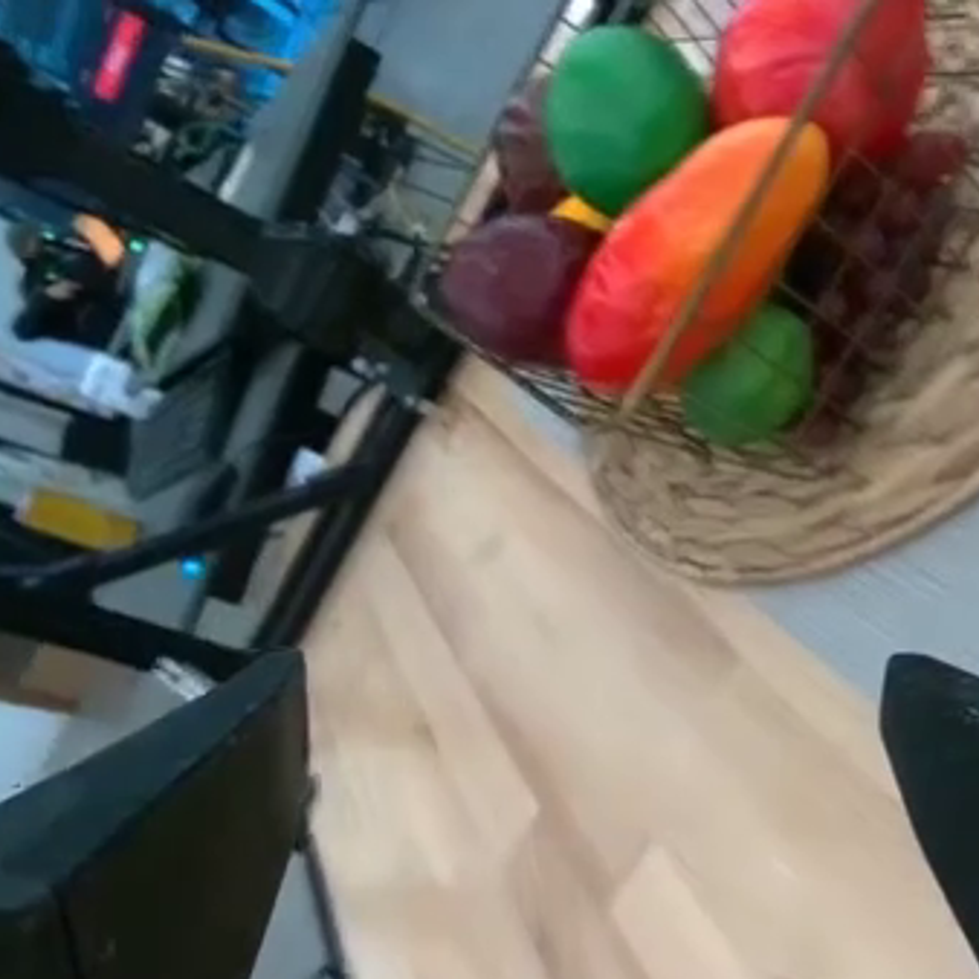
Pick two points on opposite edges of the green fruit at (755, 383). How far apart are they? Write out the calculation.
Real size ≈ 6.0 cm
Opposite edges: (701, 435), (810, 332)
Size in the image = √((810 − 701)² + (435 − 332)²) = 150 px
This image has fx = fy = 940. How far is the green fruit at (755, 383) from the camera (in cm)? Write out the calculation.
Depth = focal length × real size / size in the image = 940 × 6.0 / 150 = 37.6 cm
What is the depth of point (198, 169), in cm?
143.0
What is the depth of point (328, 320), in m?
0.777
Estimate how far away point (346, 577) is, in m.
0.850
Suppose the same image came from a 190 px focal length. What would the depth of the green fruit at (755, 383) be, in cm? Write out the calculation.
Depth = focal length × real size / size in the image = 190 × 6.0 / 150 = 7.6 cm
